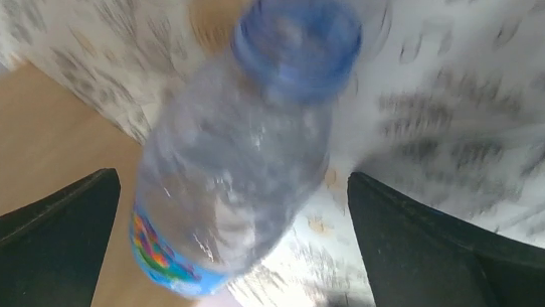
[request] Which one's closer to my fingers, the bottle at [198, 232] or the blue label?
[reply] bottle
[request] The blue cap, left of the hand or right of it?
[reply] right
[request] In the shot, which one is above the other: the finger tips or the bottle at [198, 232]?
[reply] the finger tips
